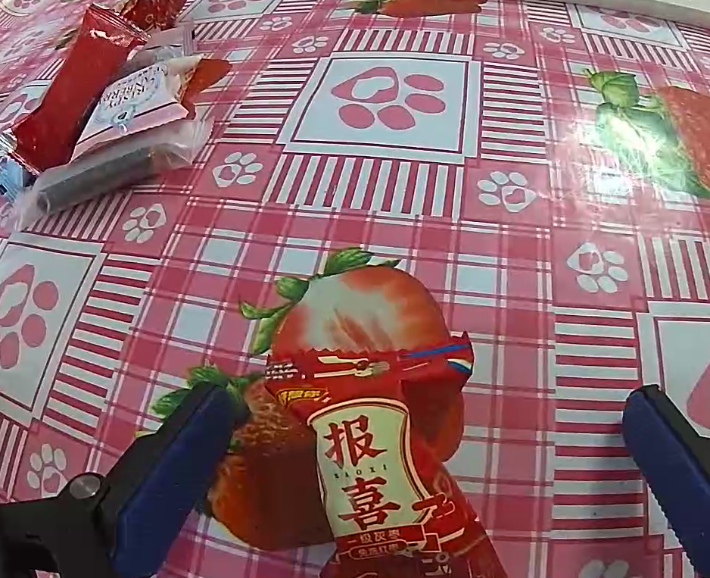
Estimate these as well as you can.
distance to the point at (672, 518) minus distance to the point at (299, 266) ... -0.071 m
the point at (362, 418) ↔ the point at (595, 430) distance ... 0.062 m
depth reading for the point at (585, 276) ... 0.125 m
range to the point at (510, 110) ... 0.165 m
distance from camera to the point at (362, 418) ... 0.084 m
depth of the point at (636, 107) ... 0.160 m
